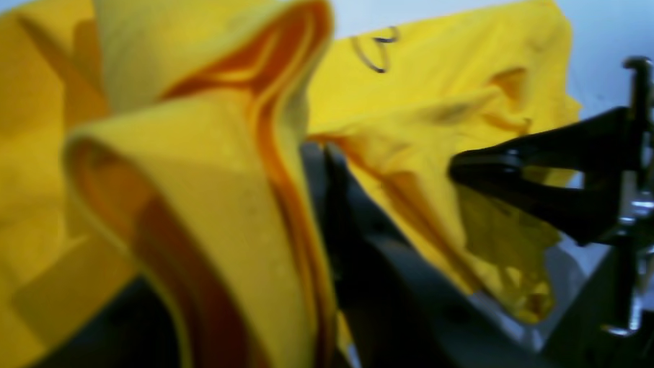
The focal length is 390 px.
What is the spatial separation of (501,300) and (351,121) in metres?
0.161

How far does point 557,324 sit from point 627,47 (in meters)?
0.312

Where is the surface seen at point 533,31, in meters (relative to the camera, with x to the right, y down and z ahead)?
(0.152, -0.113, 0.304)

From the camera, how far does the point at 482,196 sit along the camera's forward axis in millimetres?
268

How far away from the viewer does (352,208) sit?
3.66 inches

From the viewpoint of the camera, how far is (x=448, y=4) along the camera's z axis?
280mm

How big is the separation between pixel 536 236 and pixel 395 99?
0.496 ft

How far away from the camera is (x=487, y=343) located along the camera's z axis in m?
0.060

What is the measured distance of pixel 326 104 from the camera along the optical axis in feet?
0.722

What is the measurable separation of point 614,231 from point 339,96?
0.546ft

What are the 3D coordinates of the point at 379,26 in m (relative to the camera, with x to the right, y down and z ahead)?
(0.031, -0.097, 0.244)

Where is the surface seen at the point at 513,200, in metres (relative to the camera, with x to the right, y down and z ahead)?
(0.112, 0.010, 0.247)

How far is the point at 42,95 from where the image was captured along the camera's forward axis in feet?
0.449

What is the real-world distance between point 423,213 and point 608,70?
1.038 ft

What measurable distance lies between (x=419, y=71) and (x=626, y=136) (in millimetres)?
120

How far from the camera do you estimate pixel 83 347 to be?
5.6 centimetres

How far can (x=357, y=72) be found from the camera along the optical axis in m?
0.233

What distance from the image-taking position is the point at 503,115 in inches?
11.60
